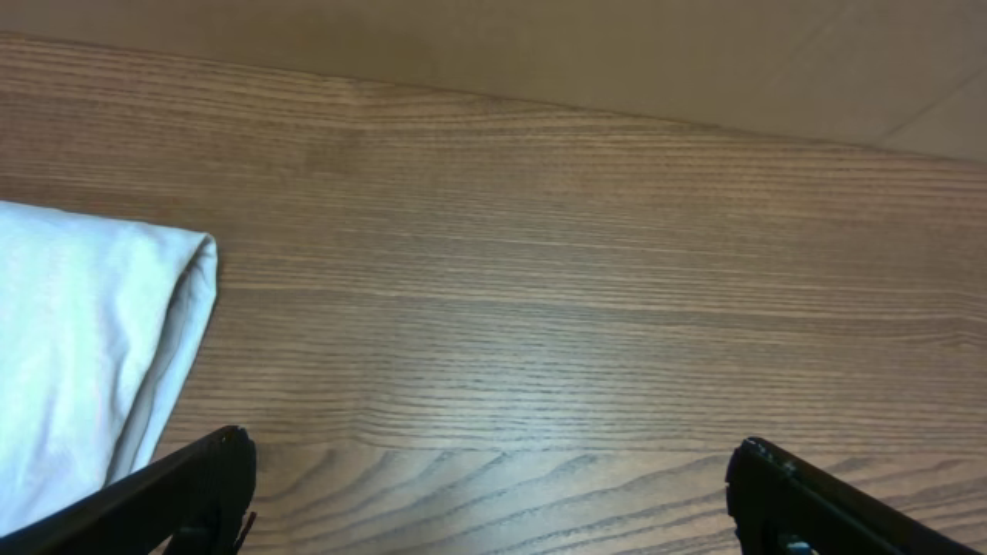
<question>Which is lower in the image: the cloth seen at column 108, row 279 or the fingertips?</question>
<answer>the fingertips</answer>
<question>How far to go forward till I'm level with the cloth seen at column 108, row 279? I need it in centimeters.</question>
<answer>13.7</answer>
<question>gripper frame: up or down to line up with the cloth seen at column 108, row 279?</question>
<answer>down</answer>
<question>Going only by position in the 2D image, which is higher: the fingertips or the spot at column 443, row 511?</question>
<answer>the fingertips</answer>
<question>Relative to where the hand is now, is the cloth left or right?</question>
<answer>left</answer>
